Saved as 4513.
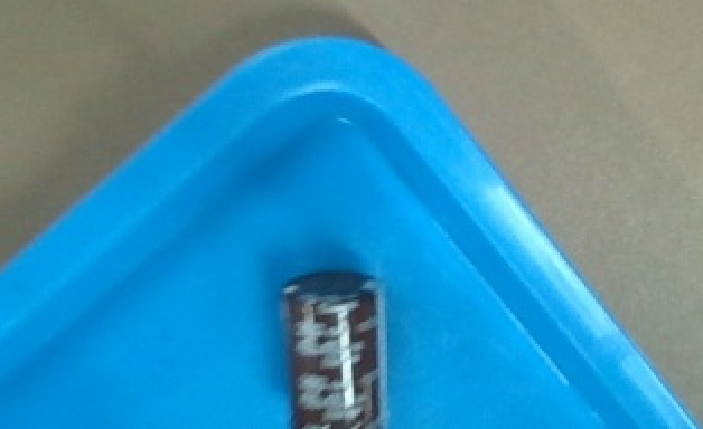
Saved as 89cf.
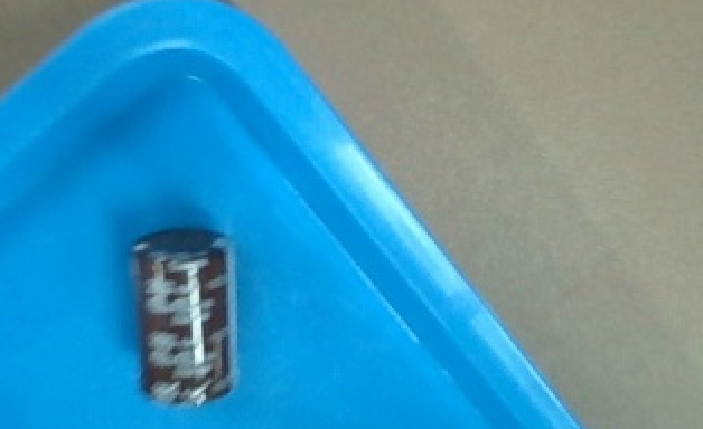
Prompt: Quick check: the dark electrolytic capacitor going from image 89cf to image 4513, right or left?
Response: right

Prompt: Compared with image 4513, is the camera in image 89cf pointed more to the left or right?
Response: right

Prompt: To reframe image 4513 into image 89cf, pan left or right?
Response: right

